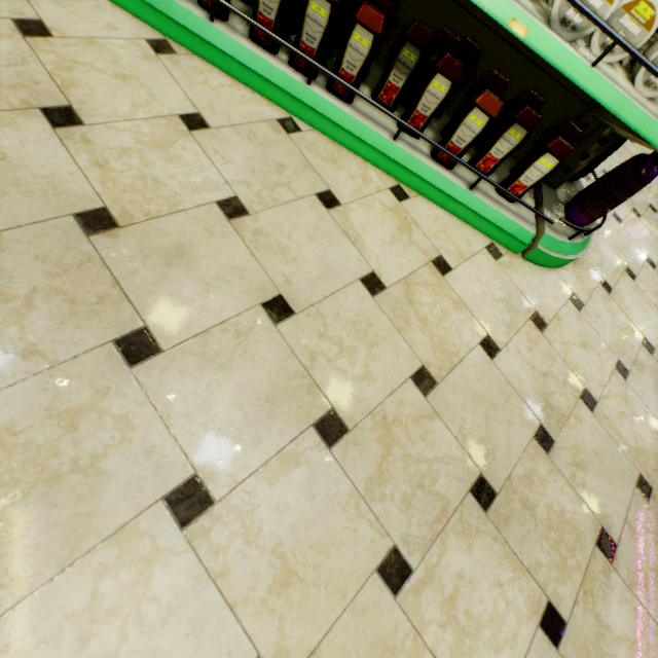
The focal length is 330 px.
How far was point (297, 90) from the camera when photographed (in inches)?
59.0

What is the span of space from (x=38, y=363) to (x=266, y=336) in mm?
595

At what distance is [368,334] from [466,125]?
1.08 meters

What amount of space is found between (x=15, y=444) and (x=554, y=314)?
7.40 ft

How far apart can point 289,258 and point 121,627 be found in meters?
1.11

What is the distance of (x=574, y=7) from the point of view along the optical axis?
1.08m

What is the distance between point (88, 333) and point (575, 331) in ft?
7.29

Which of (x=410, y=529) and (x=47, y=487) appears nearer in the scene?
(x=47, y=487)

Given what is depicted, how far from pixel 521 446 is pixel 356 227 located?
116 cm

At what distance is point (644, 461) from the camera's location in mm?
1613

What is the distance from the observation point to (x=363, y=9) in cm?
128

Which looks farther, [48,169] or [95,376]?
[48,169]

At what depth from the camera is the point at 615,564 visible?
1294mm

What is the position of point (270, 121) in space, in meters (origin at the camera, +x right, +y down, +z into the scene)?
(-0.27, -0.96, 1.53)

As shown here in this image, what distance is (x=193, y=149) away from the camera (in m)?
1.29

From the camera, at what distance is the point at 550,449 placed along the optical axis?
4.60ft

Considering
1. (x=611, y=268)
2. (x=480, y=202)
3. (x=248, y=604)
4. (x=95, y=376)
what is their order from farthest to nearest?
(x=611, y=268), (x=480, y=202), (x=95, y=376), (x=248, y=604)

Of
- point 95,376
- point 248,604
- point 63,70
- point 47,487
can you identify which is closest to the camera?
point 47,487

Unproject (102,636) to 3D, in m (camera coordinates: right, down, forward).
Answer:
(-0.48, 0.65, 0.69)

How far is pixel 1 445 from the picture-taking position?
0.75 m

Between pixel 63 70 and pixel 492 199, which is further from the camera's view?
pixel 492 199

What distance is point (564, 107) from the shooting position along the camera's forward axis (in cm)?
176

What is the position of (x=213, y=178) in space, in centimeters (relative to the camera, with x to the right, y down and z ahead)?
(-45, -58, 127)
